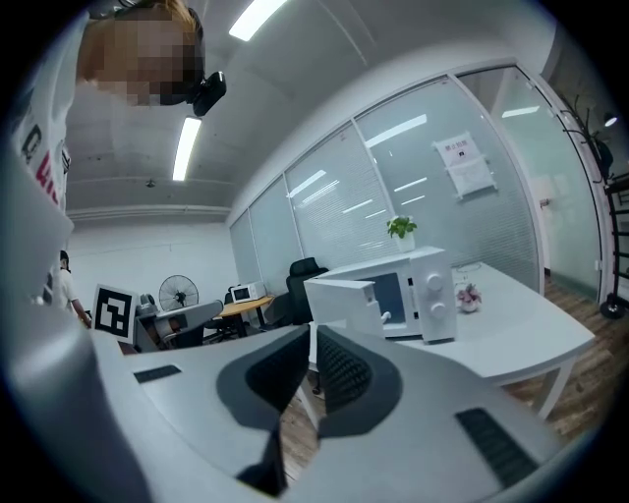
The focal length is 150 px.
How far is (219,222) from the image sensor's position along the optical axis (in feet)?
10.465

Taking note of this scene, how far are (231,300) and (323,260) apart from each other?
2.306 metres

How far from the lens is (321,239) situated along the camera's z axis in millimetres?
1613

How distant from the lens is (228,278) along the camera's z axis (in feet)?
9.886

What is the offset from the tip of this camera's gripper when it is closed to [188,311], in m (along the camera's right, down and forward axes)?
(-0.171, 0.030, 0.051)

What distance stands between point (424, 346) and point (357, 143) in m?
1.636

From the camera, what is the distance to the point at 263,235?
2305 millimetres

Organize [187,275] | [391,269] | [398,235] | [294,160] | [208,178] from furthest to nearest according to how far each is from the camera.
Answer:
[208,178] → [187,275] → [294,160] → [398,235] → [391,269]

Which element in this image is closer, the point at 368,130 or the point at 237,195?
the point at 368,130

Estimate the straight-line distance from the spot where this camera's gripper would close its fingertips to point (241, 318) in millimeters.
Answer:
2286

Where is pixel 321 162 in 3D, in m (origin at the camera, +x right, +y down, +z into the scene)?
(0.055, -1.017, 1.523)

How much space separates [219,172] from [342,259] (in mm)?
3395

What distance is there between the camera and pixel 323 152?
149.2 centimetres

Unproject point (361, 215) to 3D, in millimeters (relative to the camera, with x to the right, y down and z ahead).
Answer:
(409, -339, 1316)

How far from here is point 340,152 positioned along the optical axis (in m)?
1.372

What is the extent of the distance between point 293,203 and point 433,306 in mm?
1809

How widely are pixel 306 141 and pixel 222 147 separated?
1.969 metres

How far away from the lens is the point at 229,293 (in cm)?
279.2

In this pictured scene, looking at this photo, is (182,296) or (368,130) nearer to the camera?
(368,130)

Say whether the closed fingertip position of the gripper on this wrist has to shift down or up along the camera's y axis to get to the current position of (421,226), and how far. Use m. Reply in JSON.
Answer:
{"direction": "up", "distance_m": 0.257}

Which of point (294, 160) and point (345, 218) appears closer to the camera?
point (345, 218)

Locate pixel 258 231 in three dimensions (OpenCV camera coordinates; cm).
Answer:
(-98.3, -35.3, 239.1)

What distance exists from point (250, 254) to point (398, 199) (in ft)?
8.355

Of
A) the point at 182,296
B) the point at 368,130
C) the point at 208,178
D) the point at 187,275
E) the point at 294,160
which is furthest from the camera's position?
the point at 208,178

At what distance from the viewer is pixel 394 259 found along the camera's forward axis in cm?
40.7

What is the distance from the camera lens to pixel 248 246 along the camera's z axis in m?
2.676

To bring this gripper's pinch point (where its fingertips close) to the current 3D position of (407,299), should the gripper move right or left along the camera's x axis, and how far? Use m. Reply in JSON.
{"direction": "right", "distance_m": 0.270}
